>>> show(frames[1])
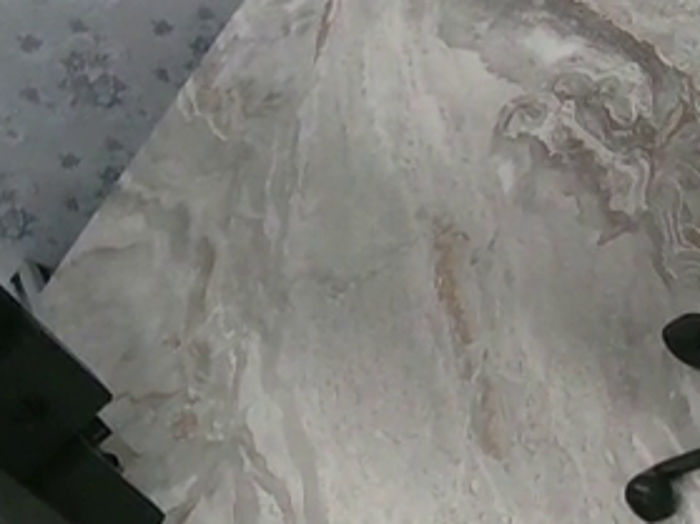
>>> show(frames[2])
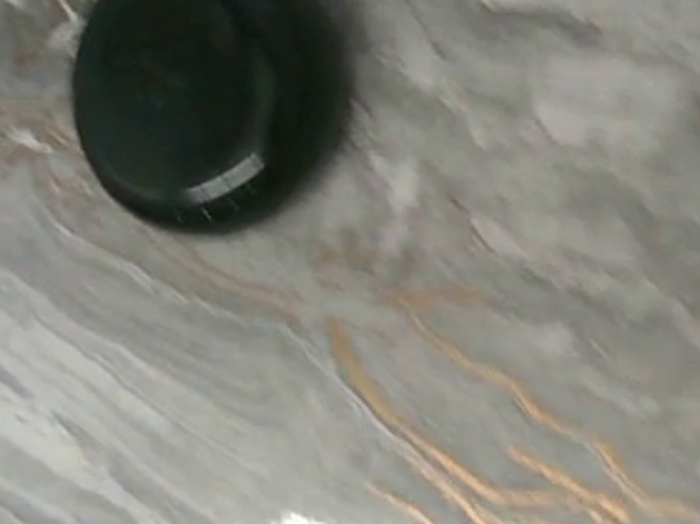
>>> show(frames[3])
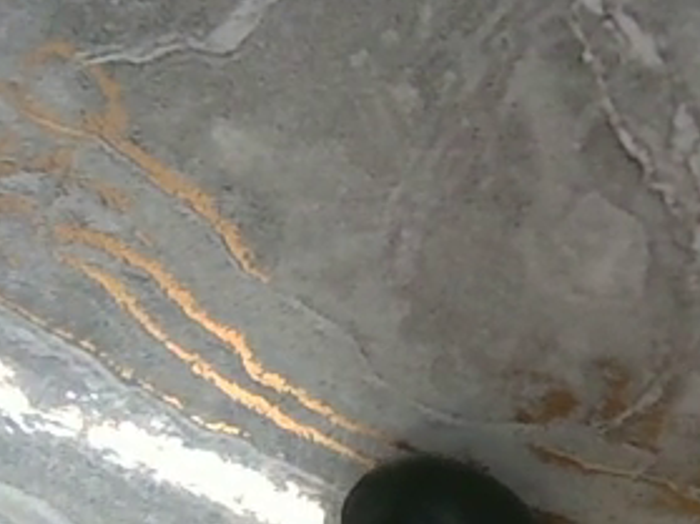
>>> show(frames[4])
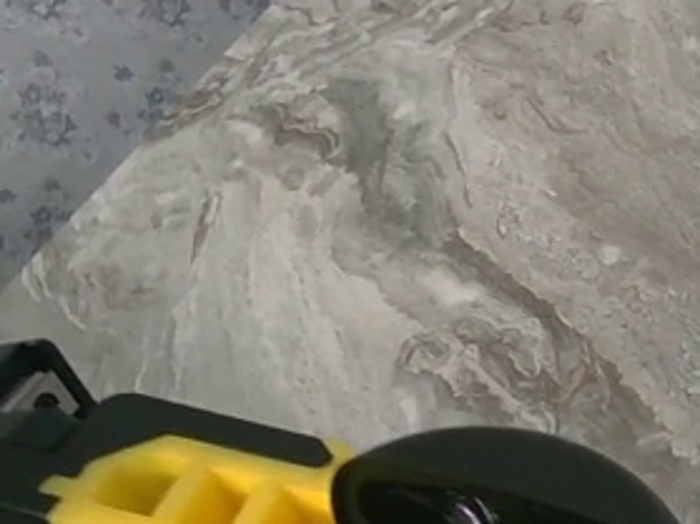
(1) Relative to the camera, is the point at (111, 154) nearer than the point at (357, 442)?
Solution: no
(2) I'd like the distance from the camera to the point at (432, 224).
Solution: 50.6 cm
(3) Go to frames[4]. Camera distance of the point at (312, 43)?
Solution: 65.0 cm
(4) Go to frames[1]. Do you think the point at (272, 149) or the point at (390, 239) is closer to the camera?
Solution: the point at (390, 239)
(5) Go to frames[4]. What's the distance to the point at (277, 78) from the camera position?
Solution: 64.8 cm
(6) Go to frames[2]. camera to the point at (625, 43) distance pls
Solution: 14.5 cm
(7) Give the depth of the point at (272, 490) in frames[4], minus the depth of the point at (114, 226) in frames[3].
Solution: 5.6 cm
